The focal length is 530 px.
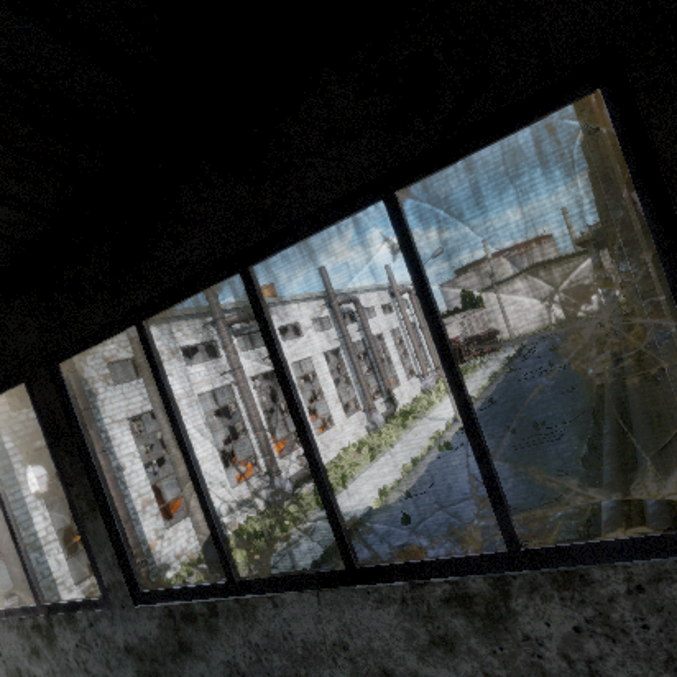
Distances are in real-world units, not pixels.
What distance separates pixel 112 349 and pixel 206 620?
22062 millimetres

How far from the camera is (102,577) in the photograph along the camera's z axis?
3004 mm

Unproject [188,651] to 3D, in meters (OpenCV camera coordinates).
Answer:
(-0.82, 1.72, 2.76)

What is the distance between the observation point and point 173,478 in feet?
131

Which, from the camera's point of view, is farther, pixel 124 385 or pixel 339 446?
pixel 339 446

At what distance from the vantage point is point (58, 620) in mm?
3279

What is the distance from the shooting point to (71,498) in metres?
3.04

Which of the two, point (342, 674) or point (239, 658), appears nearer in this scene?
point (342, 674)

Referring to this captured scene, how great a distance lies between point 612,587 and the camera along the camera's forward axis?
69.6 inches

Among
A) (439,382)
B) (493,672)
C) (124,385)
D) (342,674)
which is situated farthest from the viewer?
(439,382)

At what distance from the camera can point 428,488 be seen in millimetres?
21130

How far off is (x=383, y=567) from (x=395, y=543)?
16.0 metres

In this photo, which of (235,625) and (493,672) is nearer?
(493,672)

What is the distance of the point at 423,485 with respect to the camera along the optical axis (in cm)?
2203

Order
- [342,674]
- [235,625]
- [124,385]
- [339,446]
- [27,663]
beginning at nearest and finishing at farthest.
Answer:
[342,674] → [235,625] → [27,663] → [124,385] → [339,446]

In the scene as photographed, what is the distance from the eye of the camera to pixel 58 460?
304 cm

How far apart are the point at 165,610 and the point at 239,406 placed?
26389mm

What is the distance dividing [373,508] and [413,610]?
65.6 feet

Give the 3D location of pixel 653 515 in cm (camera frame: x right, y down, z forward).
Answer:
(632, 358, 1063)

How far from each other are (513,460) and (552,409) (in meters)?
7.35

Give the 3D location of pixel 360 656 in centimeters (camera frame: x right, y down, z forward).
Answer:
(10, 141, 226)

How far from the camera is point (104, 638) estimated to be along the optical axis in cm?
308

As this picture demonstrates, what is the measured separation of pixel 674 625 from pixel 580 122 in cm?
697
